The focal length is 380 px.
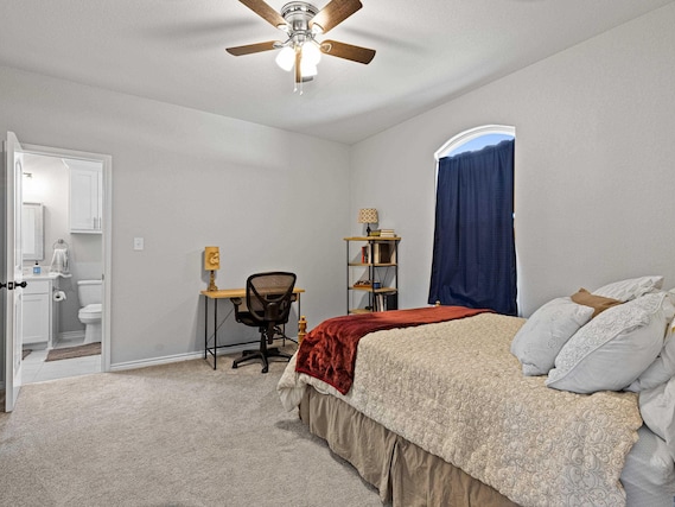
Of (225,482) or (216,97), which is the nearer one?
(225,482)

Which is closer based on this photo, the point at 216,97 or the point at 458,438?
the point at 458,438

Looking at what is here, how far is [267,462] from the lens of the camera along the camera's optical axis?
7.00 ft

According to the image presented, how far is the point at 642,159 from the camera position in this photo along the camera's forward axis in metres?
2.35

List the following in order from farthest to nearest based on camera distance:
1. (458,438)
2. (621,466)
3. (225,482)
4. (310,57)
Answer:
1. (310,57)
2. (225,482)
3. (458,438)
4. (621,466)

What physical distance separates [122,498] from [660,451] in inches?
84.9

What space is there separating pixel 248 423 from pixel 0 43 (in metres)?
3.26

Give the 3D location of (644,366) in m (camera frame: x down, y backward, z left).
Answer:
(0.37, -1.24, -1.02)

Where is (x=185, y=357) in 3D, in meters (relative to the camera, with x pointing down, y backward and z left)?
(1.10, -4.09, 1.60)

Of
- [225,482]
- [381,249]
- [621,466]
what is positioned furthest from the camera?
[381,249]

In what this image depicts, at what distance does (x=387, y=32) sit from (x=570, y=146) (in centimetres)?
154

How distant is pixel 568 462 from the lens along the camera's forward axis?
1140 millimetres

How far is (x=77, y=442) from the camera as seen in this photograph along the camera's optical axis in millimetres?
2369

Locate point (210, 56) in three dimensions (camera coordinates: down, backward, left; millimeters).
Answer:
(-1508, -2959, 968)

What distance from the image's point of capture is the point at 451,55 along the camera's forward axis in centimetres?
284

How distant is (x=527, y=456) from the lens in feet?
4.14

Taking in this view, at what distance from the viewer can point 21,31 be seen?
2.69 meters

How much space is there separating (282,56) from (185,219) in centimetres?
232

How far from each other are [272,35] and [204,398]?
275cm

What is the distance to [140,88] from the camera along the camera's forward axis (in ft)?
11.8

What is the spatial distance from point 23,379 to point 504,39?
491 cm

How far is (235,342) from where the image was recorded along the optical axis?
4444 mm

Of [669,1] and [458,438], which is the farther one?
[669,1]
